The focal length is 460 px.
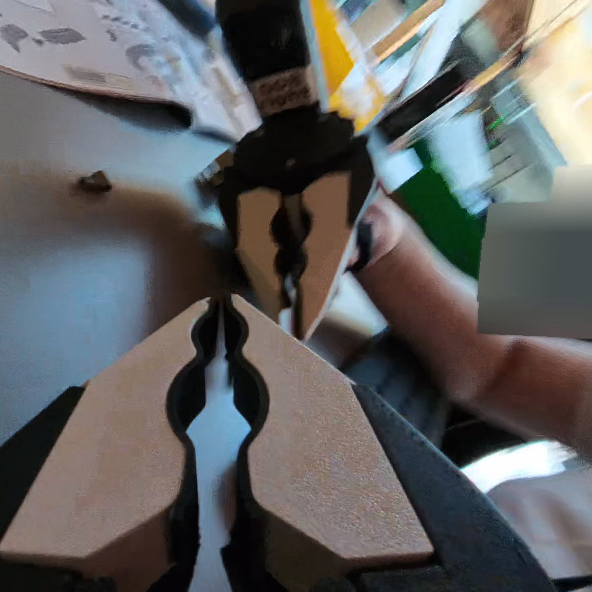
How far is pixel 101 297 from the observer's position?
17.6cm

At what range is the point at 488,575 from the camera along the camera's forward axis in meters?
0.063

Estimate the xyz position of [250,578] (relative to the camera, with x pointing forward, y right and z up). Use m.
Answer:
(0.164, -0.018, -0.108)

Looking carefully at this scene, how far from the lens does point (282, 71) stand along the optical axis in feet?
0.892

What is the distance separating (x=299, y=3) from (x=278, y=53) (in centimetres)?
2.8

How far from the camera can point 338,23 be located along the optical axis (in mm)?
777

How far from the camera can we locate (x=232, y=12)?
0.768ft

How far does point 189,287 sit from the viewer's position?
9.22 inches

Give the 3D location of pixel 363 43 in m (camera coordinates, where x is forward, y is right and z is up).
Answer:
(1.162, 0.140, 0.575)

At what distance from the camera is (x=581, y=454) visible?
1.414 feet

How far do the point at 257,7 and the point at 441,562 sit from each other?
245 mm

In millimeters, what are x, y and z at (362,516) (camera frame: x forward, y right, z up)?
(69, 10, -34)

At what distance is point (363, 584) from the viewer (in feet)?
0.196

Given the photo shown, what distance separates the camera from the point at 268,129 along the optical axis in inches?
11.82

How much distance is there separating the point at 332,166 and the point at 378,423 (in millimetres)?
206
